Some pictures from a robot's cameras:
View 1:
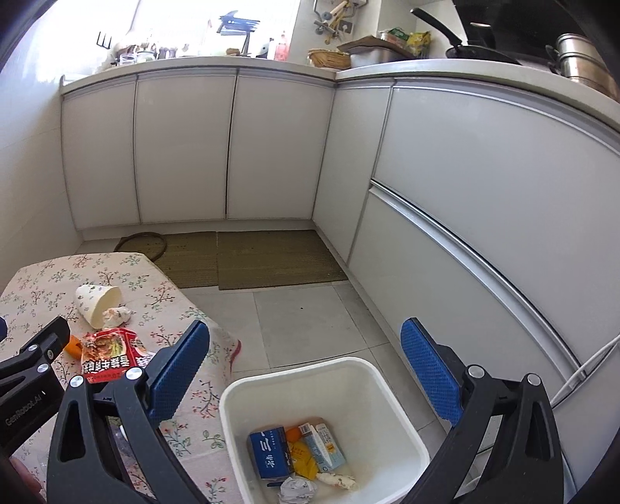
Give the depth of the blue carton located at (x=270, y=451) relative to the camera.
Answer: 0.330 metres
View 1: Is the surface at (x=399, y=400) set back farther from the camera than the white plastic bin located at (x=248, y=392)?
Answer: Yes
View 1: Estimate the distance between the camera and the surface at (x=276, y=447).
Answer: 0.338 metres
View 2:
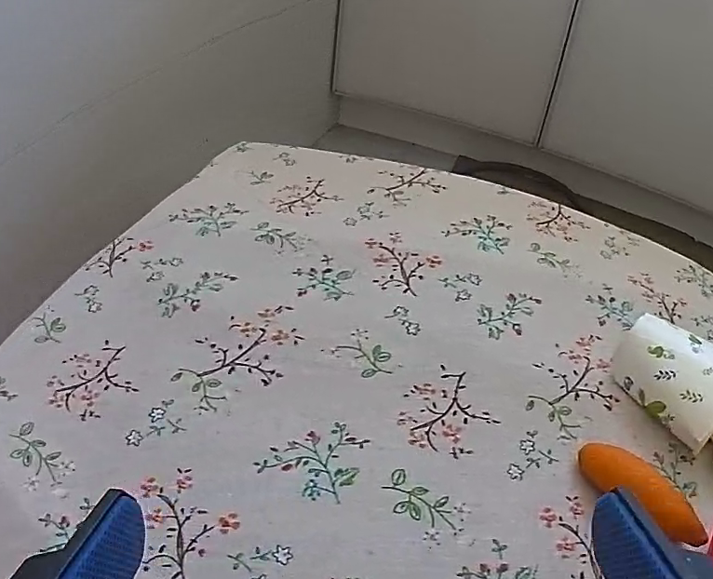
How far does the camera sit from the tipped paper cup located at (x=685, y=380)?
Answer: 0.292 metres
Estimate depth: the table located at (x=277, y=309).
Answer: 0.346 metres
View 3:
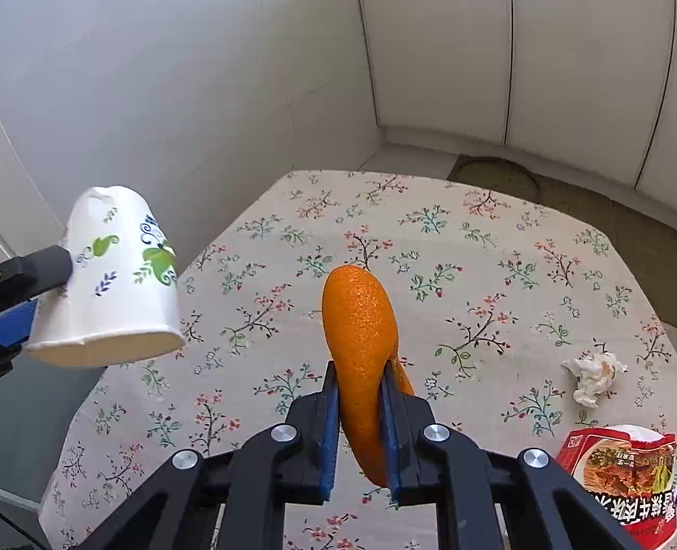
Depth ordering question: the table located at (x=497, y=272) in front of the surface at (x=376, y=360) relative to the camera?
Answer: No
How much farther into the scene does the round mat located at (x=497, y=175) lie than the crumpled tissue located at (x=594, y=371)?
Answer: 0.611 metres
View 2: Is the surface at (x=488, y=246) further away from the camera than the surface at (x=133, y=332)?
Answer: Yes
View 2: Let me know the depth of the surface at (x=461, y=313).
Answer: 0.354 metres
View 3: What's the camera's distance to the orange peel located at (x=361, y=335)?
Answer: 0.106 metres
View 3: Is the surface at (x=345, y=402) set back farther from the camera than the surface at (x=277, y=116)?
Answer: No
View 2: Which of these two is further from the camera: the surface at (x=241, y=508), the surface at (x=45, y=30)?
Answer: The surface at (x=45, y=30)
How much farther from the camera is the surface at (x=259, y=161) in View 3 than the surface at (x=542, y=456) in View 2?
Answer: 0.312 metres
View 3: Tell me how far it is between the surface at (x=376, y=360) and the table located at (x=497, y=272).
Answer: 0.217 metres
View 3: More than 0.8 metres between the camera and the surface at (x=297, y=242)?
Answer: No
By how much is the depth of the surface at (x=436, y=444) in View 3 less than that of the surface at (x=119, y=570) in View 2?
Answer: 0.025 metres
